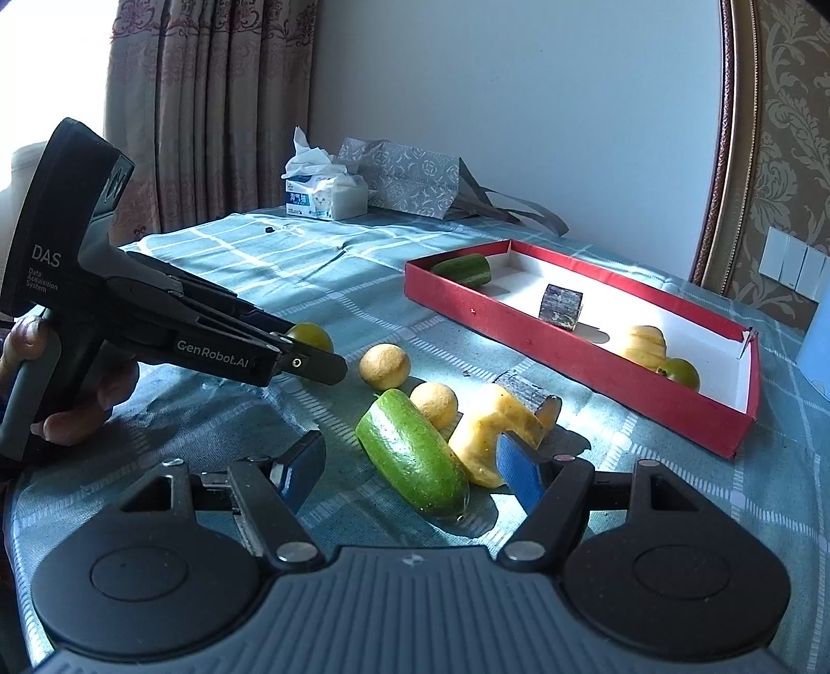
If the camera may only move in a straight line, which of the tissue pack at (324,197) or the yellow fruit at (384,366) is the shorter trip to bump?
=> the yellow fruit
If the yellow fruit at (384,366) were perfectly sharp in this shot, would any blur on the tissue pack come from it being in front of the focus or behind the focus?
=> behind the focus
